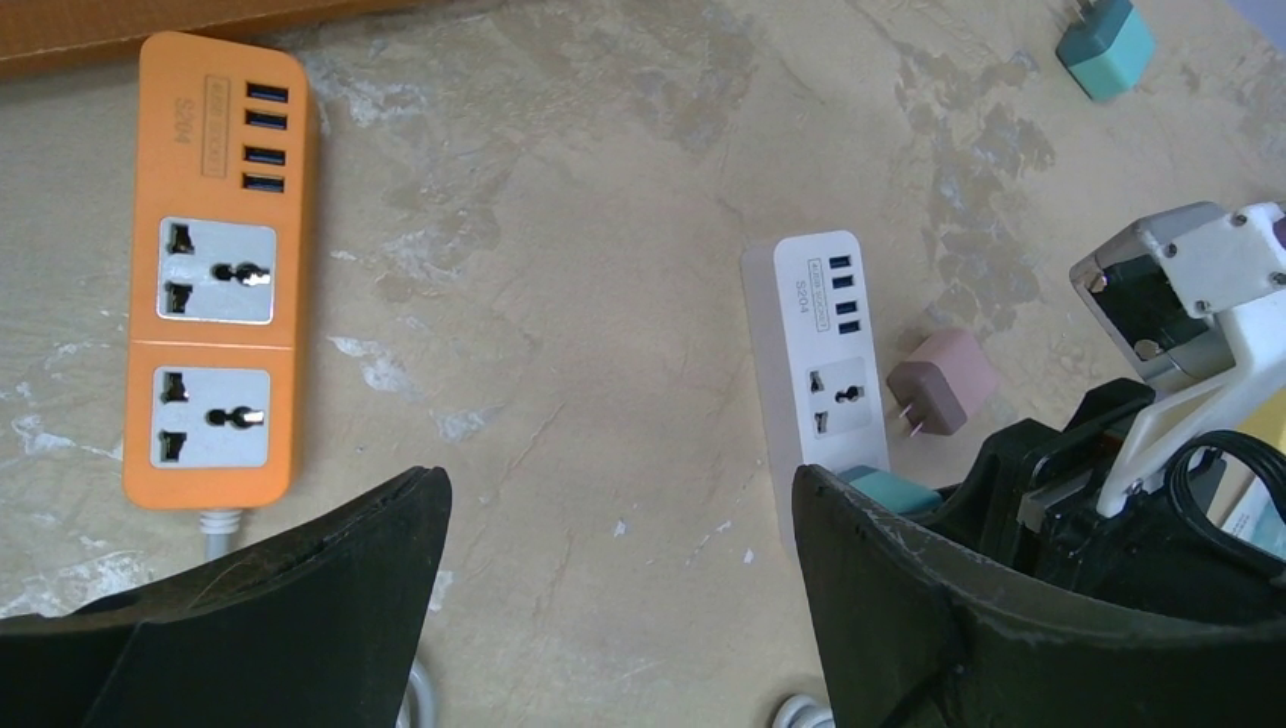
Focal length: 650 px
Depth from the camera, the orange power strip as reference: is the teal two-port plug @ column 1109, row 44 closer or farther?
farther
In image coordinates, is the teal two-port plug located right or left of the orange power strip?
right
